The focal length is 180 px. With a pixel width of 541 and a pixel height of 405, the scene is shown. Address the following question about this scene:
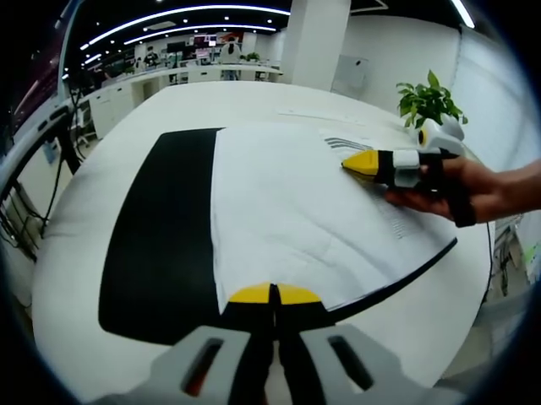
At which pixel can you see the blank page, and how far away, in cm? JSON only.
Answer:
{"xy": [287, 210], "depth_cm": 17.3}

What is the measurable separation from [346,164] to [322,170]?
33 mm

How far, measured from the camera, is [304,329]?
5.9cm

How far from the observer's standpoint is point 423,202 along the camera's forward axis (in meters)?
0.160

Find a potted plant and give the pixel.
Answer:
(427, 99)

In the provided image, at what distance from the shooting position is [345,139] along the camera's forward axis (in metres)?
0.324

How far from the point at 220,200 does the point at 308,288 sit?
117 mm

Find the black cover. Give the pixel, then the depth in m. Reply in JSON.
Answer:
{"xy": [161, 237], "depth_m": 0.135}

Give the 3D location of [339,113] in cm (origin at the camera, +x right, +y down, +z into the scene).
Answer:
(22.8, -30.6, 52.6)

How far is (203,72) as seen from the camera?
5.185 feet

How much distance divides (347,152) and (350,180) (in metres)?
0.088

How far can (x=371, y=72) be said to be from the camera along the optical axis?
2032mm

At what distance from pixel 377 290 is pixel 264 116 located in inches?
15.12

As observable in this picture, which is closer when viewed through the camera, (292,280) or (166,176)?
(292,280)

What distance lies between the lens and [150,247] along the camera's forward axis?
0.412ft

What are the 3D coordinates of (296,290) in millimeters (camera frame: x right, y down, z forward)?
(14, 52, 95)

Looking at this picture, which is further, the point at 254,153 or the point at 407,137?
the point at 407,137

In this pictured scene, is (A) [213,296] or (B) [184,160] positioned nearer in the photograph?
(A) [213,296]

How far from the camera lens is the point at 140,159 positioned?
8.29 inches

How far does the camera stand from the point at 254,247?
140 millimetres
